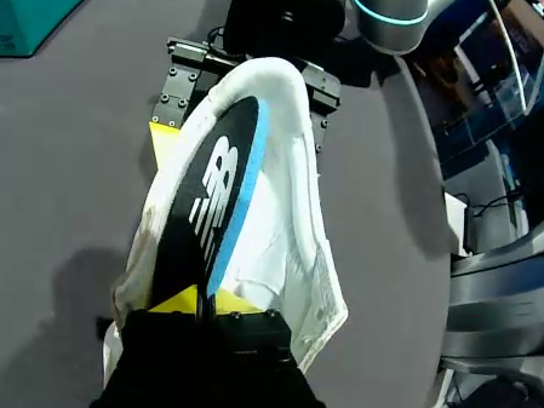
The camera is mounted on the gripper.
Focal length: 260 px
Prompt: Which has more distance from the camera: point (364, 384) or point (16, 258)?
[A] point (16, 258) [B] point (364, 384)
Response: [B]

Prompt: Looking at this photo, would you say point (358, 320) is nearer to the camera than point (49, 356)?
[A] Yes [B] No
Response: [B]

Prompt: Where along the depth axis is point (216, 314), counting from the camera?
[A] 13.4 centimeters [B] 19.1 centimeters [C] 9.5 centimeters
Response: [C]

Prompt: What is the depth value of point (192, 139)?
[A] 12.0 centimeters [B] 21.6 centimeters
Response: [A]

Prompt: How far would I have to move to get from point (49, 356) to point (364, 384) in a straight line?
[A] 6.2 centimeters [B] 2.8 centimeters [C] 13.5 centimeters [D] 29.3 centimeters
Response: [D]

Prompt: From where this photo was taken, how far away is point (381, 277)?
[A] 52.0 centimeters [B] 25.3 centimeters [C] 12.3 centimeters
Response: [B]

